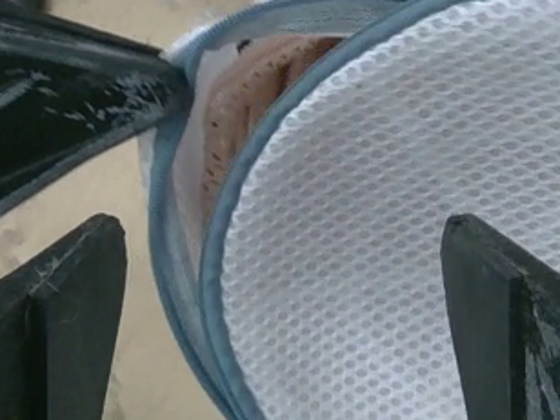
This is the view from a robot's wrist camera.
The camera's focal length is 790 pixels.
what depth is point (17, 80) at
approx. 6.9in

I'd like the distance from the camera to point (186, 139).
approx. 7.8in

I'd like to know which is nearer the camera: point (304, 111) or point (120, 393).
point (304, 111)

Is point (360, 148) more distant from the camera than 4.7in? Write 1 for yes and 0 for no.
1

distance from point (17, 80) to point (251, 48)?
approx. 2.1in

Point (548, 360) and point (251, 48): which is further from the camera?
point (251, 48)

